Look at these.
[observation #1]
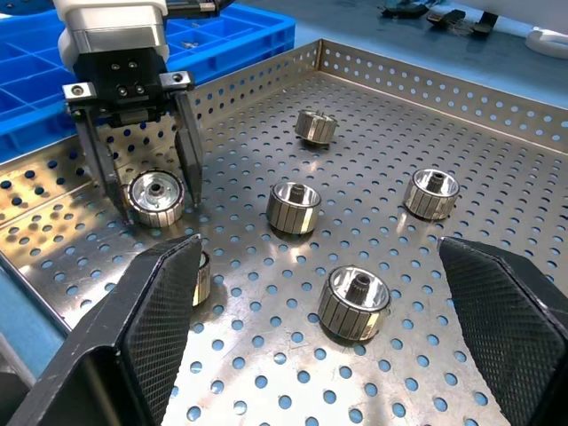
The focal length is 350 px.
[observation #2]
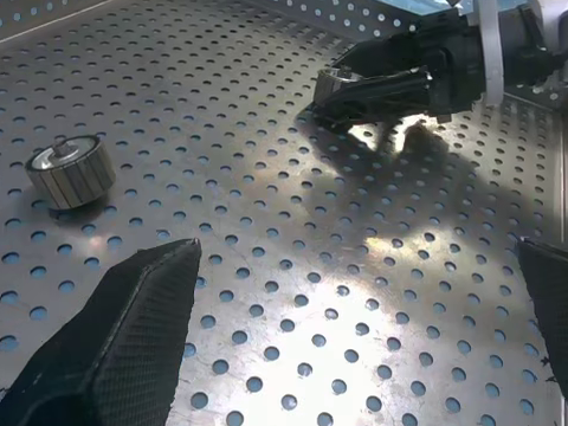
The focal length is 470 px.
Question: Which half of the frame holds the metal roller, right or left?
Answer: left

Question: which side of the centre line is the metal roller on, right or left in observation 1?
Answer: right

